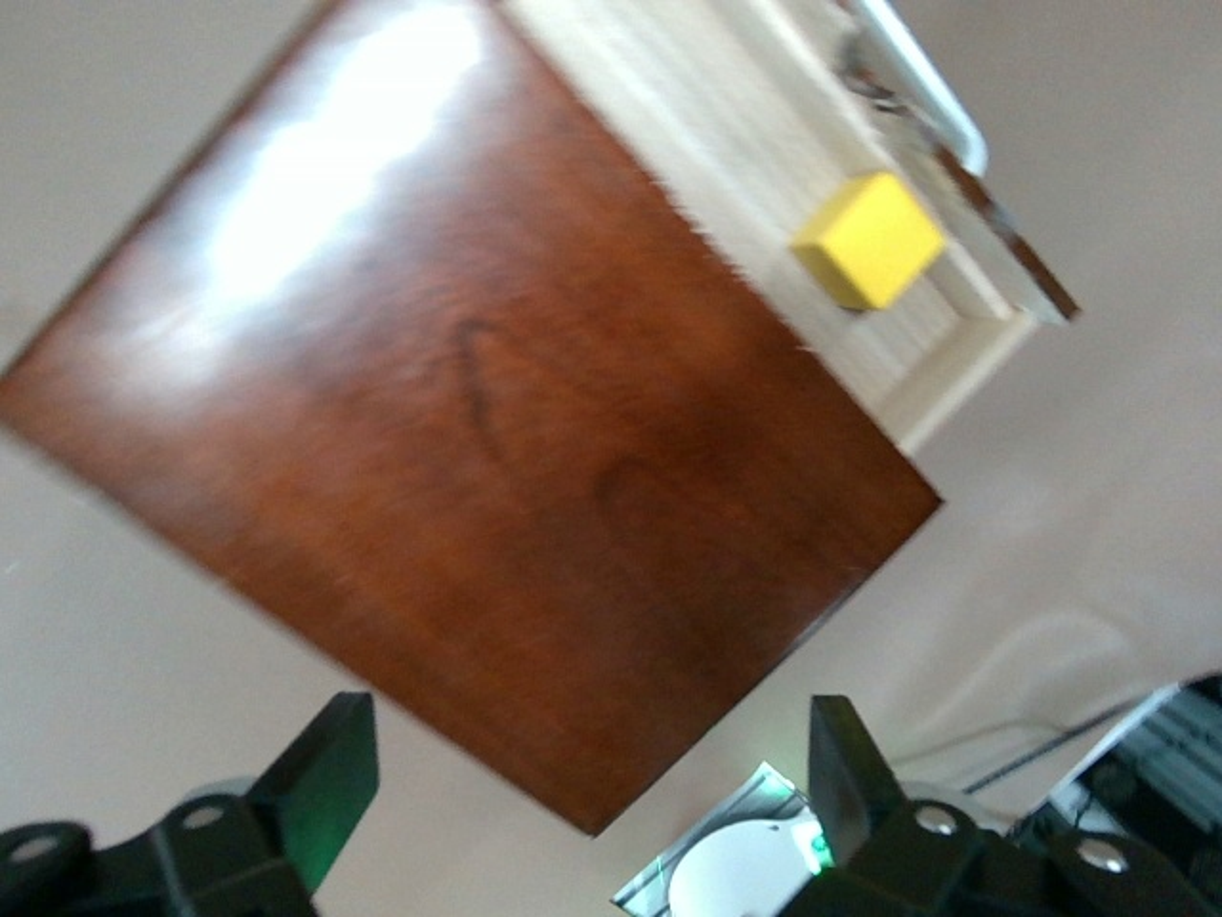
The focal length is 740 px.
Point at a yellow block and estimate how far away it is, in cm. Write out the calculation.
Pixel: (871, 239)
Opposite edges: (830, 201), (909, 281)
Apparent size = √((909 − 830)² + (281 − 201)²) = 112 px
Physical size ≈ 6.0 cm
Distance from the camera = focal length × physical size ÷ apparent size = 740 × 6.0 ÷ 112 = 39.6 cm
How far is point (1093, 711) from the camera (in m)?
0.70
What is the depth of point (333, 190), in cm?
28.6
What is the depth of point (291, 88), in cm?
27.4
